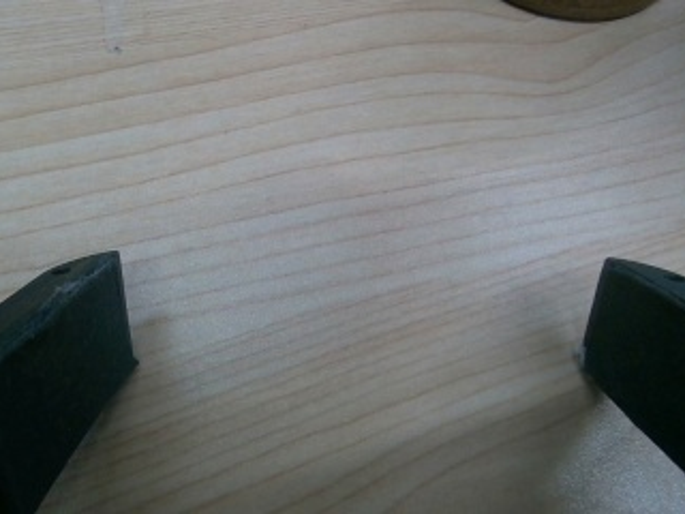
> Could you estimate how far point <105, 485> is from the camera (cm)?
8.1 centimetres
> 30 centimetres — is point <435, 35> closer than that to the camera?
Yes
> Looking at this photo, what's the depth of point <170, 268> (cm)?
9.9 centimetres
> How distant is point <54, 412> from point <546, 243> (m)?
0.102 metres
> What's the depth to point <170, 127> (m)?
0.115 metres
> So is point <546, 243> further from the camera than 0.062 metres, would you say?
Yes
